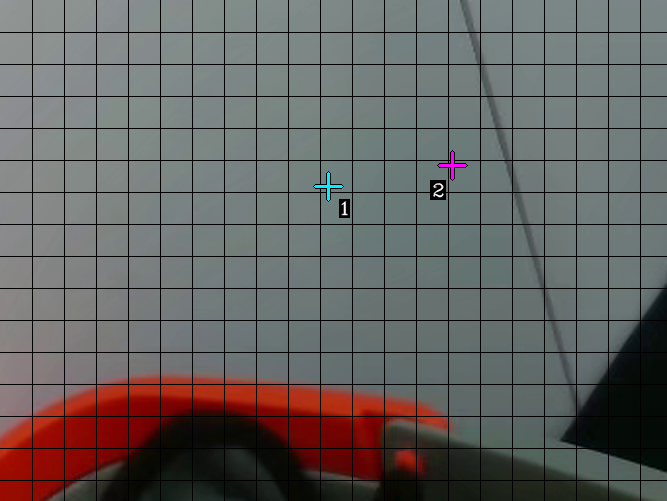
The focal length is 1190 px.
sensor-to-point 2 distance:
20.2 inches
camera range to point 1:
17.9 inches
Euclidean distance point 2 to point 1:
3.2 inches
